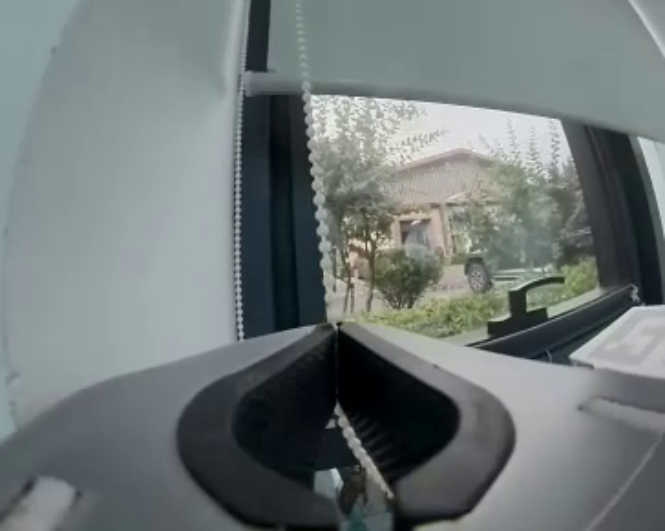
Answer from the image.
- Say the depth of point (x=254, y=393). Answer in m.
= 0.071
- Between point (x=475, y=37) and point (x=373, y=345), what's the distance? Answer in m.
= 0.381
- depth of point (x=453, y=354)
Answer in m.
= 0.084
